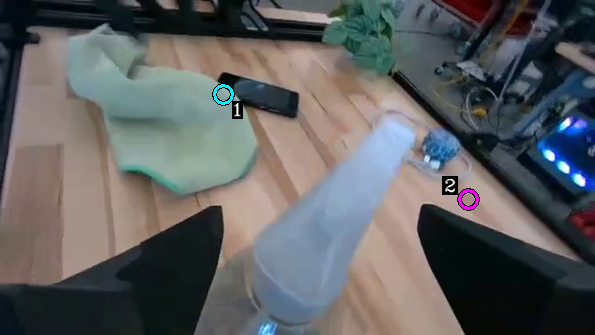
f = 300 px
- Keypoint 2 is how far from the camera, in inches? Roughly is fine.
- Around 20 inches.
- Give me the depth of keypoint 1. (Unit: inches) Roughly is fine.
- Around 17 inches.
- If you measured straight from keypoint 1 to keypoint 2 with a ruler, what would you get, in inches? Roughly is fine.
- Around 17 inches.
